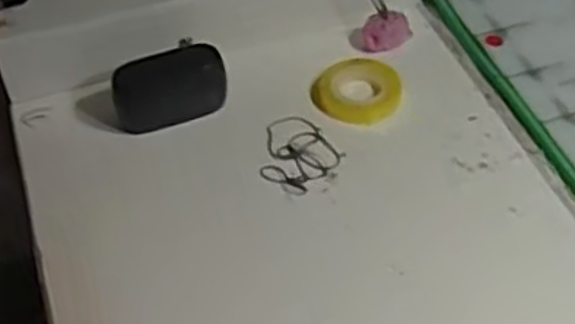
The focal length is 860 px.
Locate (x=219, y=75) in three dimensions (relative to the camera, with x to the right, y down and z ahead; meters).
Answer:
(-0.037, -0.047, 0.465)

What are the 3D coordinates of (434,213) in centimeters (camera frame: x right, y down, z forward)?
(7.5, 2.6, 43.7)

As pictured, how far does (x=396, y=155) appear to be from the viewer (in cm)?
46.1

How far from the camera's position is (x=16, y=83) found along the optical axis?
486 millimetres

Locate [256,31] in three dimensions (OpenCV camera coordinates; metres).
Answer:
(-0.019, -0.079, 0.520)

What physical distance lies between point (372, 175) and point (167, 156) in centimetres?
11.4

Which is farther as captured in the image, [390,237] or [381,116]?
[381,116]

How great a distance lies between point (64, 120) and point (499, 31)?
0.847 ft

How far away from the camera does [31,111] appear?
49.0 centimetres

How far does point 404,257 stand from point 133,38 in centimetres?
19.5

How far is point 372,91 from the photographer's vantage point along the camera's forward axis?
48.2 cm

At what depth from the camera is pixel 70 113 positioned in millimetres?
487

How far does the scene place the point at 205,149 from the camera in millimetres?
473

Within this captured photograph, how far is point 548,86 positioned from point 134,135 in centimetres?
23.0

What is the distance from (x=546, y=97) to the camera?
470 millimetres

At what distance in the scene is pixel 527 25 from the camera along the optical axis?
0.514m

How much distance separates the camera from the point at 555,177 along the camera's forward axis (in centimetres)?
43.9

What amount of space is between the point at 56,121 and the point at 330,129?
0.511 feet

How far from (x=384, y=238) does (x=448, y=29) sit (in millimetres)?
159
